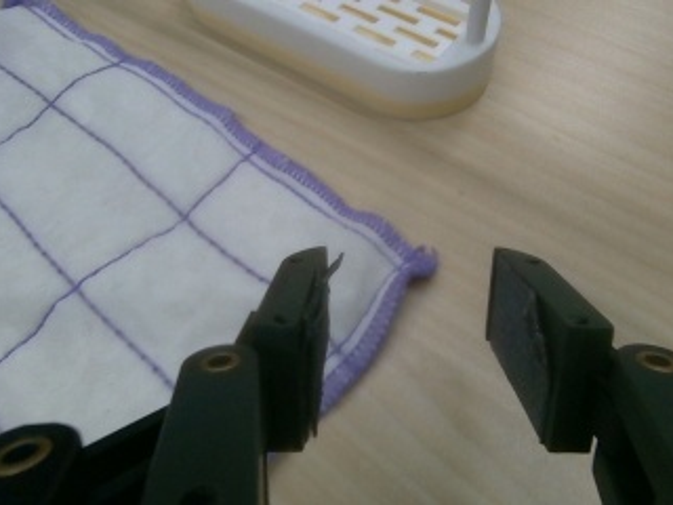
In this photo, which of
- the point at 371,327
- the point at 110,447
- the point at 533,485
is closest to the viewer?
the point at 110,447

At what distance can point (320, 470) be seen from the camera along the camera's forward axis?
5.25 inches

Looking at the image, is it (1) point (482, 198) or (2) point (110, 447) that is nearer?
(2) point (110, 447)

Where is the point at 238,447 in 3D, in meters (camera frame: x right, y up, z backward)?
(-0.011, -0.022, -0.053)

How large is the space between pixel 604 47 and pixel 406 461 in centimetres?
20.1

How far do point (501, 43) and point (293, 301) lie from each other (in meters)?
0.190

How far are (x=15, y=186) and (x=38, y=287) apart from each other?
0.053 m

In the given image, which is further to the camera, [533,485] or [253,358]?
[533,485]

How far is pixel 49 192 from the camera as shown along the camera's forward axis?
0.194 metres

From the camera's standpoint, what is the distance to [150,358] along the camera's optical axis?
6.13 inches

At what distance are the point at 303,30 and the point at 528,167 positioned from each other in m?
0.109

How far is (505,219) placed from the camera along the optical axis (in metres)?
0.166

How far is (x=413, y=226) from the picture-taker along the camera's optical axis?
6.65 inches

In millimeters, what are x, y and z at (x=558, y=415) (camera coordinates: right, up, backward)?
(36, -26, -71)

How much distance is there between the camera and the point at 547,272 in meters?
0.084

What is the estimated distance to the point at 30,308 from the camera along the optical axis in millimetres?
170

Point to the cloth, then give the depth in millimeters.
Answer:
[80, 198], 191 millimeters

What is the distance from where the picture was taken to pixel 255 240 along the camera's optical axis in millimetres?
173
